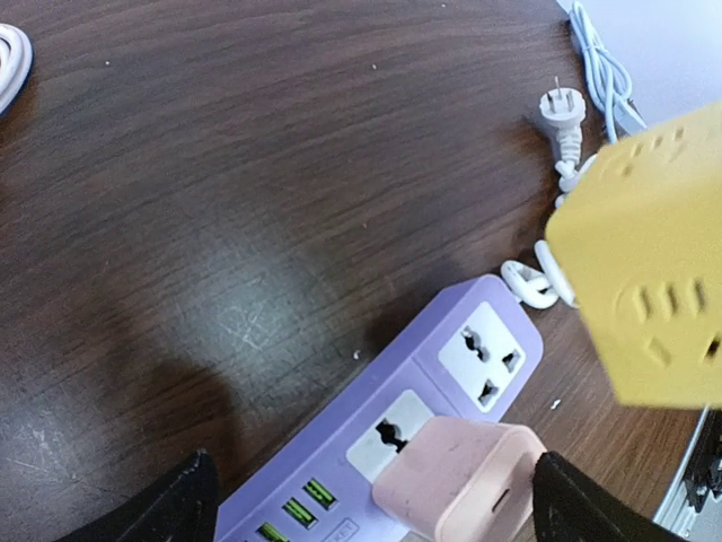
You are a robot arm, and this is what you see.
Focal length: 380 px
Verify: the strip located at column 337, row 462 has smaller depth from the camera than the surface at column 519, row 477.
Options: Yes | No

No

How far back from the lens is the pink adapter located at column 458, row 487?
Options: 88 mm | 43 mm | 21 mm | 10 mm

88 mm

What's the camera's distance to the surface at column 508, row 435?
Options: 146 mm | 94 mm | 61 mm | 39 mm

94 mm

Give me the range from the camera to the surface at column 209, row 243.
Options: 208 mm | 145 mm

145 mm

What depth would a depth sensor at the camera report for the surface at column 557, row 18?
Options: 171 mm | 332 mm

332 mm

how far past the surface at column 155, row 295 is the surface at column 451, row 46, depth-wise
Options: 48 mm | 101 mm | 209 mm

101 mm

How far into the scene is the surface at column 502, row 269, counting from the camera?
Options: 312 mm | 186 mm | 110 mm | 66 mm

186 mm

